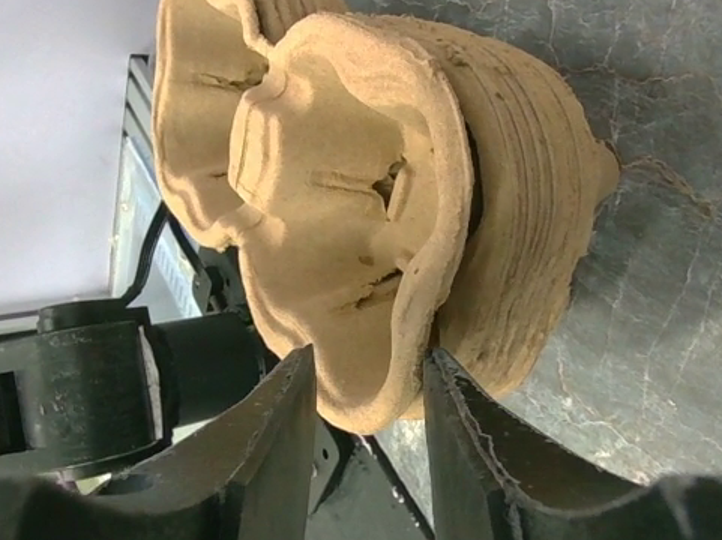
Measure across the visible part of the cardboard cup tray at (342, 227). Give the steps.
Physical span ~ 10.8 cm
Opposite edges: (338, 425), (361, 17)
Apparent span = sqrt((361 - 338)**2 + (425 - 17)**2) = 409 px
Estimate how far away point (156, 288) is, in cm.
57.7
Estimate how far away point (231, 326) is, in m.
0.38
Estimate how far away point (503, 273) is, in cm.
15.0
